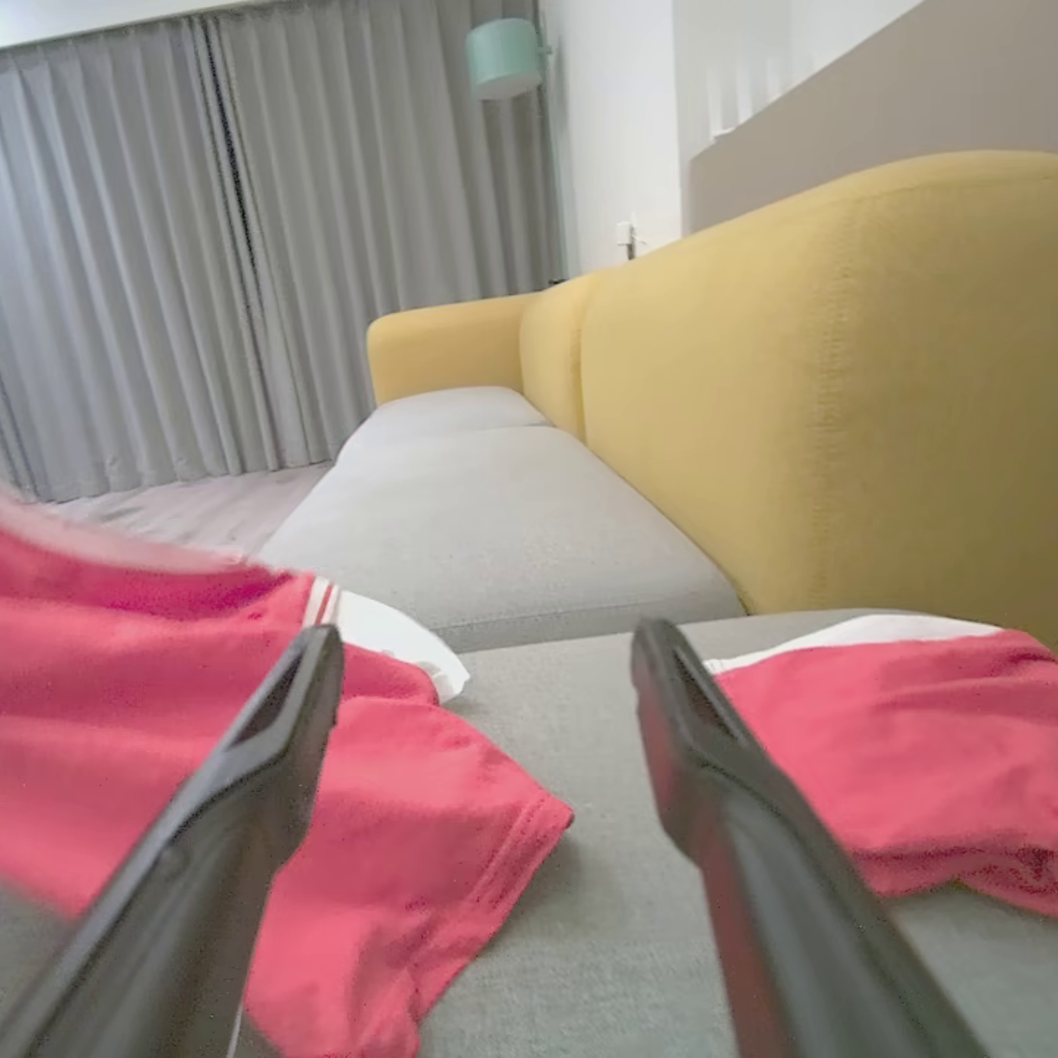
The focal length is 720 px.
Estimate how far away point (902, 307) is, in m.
0.54
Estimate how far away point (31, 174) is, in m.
3.36
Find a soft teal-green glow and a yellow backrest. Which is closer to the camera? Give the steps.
Soft teal-green glow: at (506, 41), depth: about 274.3 cm
Yellow backrest: at (870, 357), depth: about 55.7 cm
Compare the depths: 55.7 < 274.3
Answer: yellow backrest
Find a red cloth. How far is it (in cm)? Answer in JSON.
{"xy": [988, 776], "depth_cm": 25.7}
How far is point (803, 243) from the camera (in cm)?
59.7
